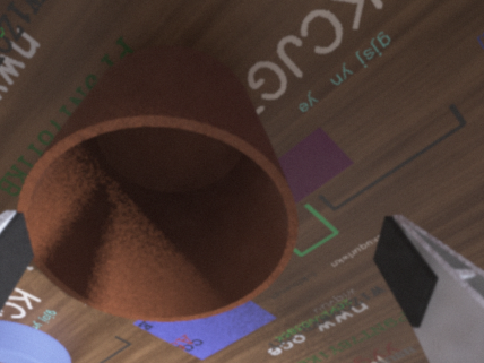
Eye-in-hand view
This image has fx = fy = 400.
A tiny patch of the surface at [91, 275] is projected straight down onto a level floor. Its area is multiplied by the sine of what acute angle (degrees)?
About 3 degrees
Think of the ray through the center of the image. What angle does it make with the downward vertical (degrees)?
About 36 degrees
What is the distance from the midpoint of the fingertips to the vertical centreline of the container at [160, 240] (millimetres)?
About 34 mm
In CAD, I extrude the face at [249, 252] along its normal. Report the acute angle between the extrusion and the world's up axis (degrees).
About 86 degrees
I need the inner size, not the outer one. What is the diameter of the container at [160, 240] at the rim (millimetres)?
About 90 mm
